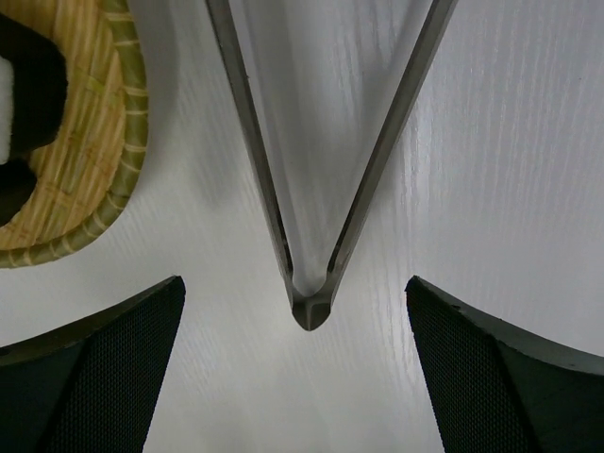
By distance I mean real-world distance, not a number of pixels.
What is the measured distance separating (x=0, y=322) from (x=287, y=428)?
20.1cm

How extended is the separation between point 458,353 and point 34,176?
0.564ft

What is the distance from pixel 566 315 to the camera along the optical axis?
209 mm

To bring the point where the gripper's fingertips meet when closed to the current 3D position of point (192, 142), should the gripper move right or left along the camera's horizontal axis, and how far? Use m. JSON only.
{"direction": "left", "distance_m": 0.043}

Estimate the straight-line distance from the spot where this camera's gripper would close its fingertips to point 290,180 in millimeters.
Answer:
46

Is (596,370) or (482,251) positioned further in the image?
(482,251)

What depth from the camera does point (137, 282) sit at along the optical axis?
0.200 meters

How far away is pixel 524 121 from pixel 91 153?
0.176m

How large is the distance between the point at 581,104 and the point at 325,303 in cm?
14.5

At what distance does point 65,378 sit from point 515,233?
18.8 cm

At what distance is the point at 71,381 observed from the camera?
7.5cm

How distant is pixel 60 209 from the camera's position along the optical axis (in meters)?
0.158

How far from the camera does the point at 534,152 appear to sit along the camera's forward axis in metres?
0.158

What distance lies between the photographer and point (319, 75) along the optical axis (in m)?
0.143

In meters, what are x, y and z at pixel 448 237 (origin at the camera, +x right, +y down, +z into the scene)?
(0.072, 0.004, 0.182)

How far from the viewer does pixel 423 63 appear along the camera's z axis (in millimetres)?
140

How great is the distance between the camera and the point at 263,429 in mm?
275

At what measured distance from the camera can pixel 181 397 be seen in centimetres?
25.5

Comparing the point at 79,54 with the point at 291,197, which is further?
the point at 291,197

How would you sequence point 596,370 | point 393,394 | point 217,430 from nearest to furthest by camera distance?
point 596,370, point 393,394, point 217,430

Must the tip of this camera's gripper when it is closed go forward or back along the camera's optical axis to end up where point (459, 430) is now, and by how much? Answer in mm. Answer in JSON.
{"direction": "back", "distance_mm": 48}

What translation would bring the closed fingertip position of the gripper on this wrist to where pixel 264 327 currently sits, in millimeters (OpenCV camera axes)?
(-18, 38, 68)

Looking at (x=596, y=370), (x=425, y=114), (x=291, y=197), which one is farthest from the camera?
(x=291, y=197)

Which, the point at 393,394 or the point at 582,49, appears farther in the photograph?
the point at 393,394

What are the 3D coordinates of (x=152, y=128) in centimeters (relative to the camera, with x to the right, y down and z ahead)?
(-6.3, -4.2, 15.5)

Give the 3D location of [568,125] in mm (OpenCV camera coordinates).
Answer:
(111, -43, 152)

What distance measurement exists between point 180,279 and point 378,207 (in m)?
0.093
